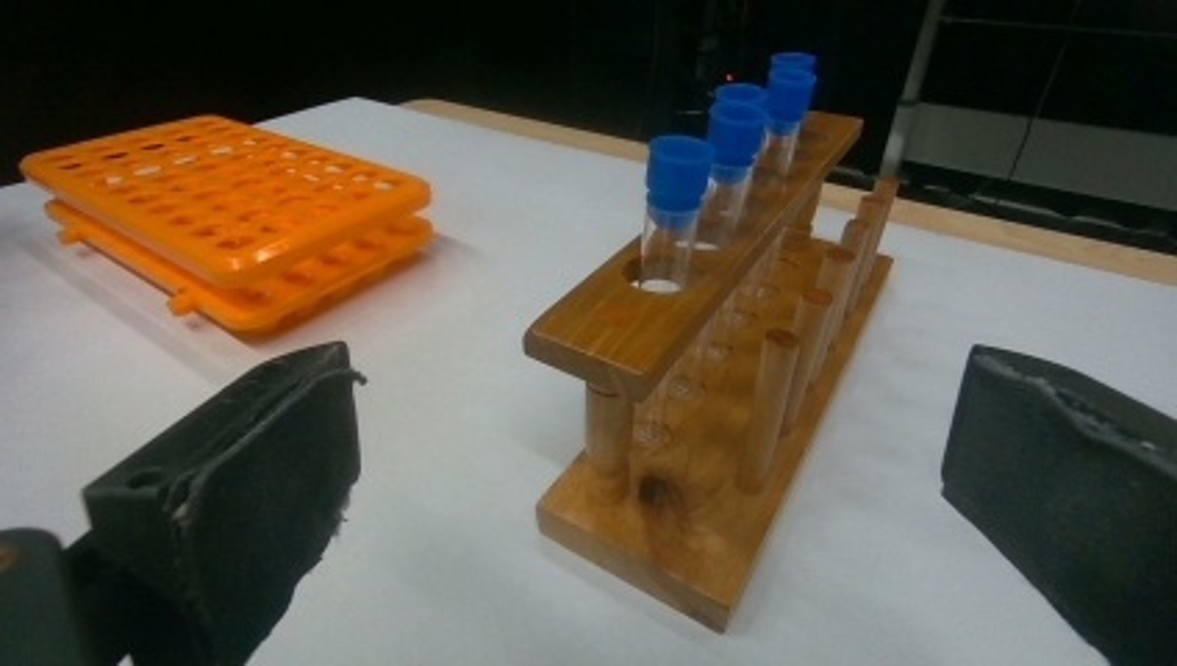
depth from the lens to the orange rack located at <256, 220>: 11.9 inches
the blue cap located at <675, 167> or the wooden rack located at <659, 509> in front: The blue cap
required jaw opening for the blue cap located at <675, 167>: 0.5 inches
